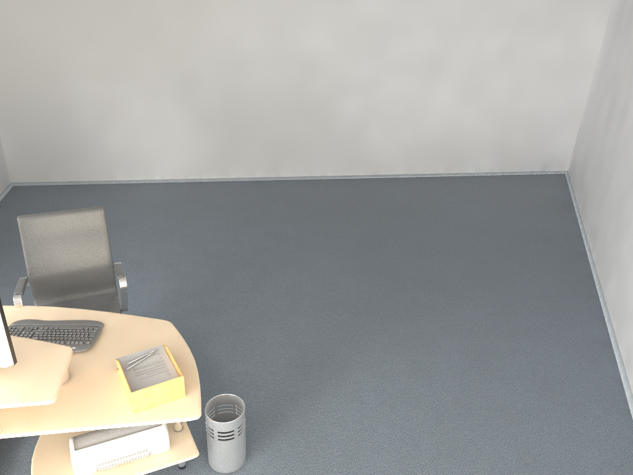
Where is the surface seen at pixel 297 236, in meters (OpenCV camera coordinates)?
(-0.19, -0.01, 5.43)

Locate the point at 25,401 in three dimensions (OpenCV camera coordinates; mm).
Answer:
(-1138, 640, 2146)

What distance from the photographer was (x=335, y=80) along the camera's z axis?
6344mm

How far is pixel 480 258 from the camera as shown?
519 centimetres

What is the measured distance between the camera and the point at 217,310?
4.27 metres

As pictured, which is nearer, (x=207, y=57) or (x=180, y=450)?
(x=180, y=450)

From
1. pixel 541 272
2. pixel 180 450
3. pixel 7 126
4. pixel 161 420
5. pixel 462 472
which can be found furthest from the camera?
pixel 7 126

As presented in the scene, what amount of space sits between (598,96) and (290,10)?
364 centimetres

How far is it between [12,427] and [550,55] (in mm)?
6691

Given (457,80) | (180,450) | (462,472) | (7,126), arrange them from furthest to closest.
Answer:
1. (457,80)
2. (7,126)
3. (462,472)
4. (180,450)

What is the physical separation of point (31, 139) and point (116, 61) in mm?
1316

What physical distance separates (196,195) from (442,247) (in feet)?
9.19

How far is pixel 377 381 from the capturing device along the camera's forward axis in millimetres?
3619

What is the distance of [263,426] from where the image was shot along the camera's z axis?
3.24 meters

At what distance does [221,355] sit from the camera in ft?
12.4

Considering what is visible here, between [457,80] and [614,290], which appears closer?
[614,290]

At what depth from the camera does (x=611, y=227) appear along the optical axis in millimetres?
4773

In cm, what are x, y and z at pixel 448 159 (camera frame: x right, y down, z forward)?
(170, -100, 705)

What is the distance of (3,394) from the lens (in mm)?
2169

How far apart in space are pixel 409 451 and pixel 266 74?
446 centimetres

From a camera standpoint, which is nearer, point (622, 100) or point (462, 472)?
point (462, 472)

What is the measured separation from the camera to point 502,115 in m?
6.89

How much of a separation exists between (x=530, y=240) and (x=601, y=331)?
1510 millimetres
